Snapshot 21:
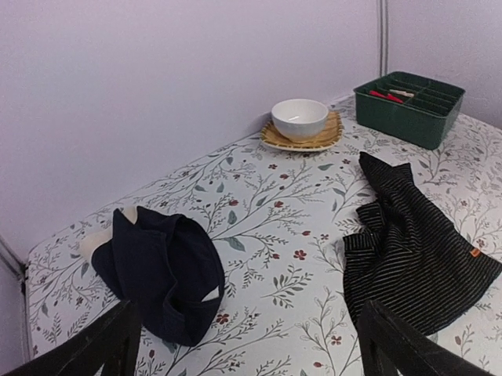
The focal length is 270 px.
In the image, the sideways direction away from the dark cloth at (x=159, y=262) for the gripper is right.
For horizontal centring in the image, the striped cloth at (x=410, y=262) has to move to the left.
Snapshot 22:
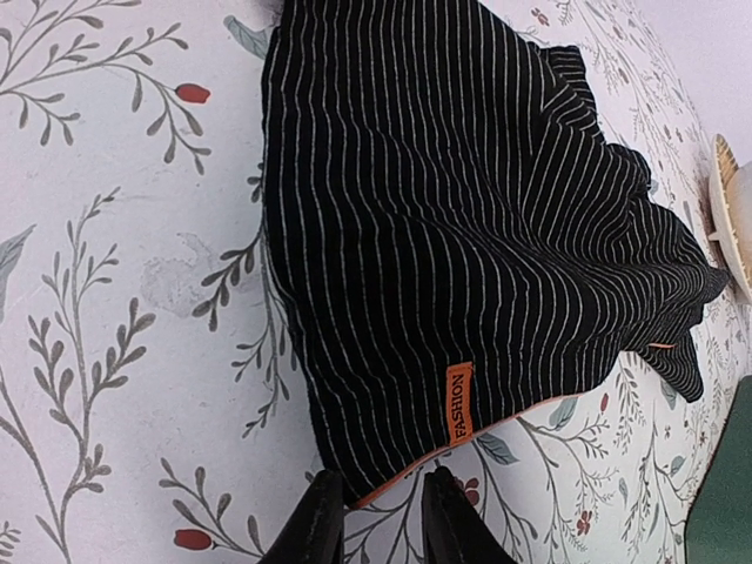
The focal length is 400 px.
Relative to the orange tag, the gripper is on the left.
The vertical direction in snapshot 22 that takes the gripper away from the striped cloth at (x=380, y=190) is down.
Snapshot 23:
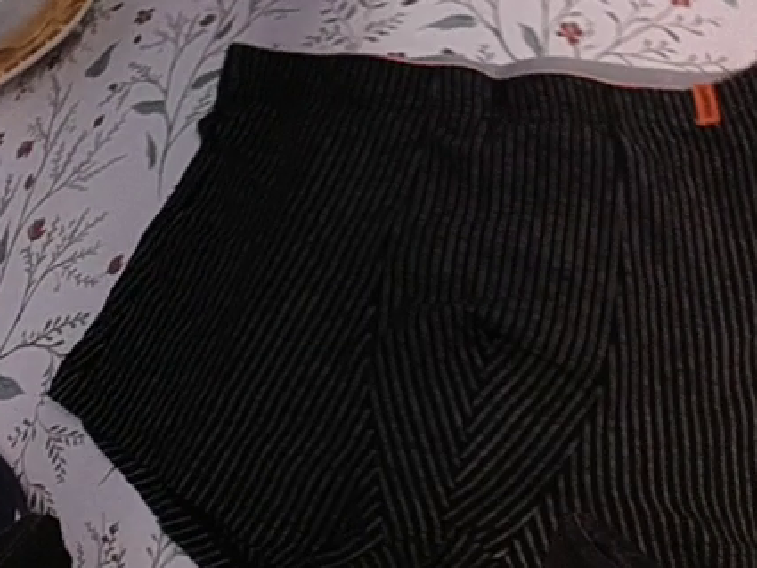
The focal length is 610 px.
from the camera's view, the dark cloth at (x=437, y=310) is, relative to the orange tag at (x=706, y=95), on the left.
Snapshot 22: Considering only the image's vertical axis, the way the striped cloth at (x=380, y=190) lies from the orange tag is up.
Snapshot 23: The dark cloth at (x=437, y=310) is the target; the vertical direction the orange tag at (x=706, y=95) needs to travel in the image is down.
